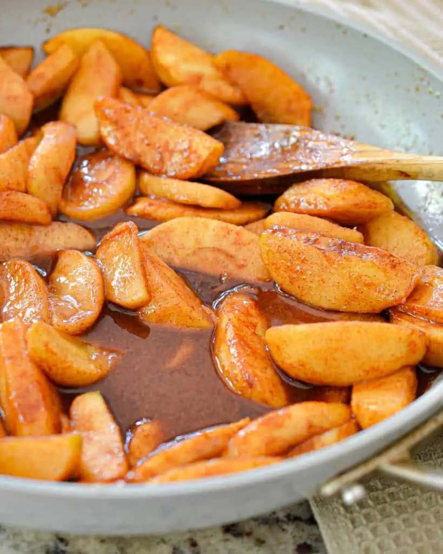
the depth at the apple slice at (208, 248)? Use a full sentence. Answer: The depth of the apple slice at (208, 248) is 47.3 cm.
Can you tell me whether the cooked apple wedge at (344, 350) or point (93, 200) is closer to the camera? Use a full sentence. Answer: Weighing the cooked apple wedge at (344, 350) against point (93, 200) for camera distance, the nearer is the cooked apple wedge at (344, 350).
How far does the camera sit from point (169, 44)? Use a full sentence. Answer: In camera coordinates, point (169, 44) has a depth of 56.6 cm.
At what distance from the camera does point (293, 146) appear? Use a full sentence. Answer: From the viewpoint of this photo, point (293, 146) is 53.1 cm away.
What's the range from the camera to point (245, 21)? Use a full sentence. Answer: The z-distance from the camera to point (245, 21) is 57.7 cm.
